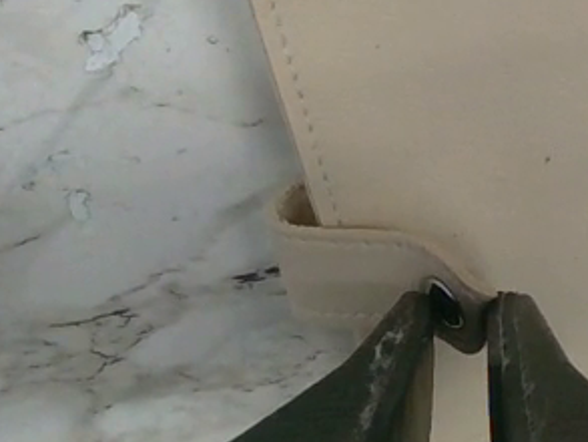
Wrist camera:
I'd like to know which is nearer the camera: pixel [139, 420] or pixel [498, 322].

pixel [498, 322]

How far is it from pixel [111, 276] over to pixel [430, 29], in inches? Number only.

2.9

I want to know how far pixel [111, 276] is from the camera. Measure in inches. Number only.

6.6

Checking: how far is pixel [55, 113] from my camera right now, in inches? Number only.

6.1

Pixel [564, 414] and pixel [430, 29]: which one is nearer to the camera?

pixel [564, 414]

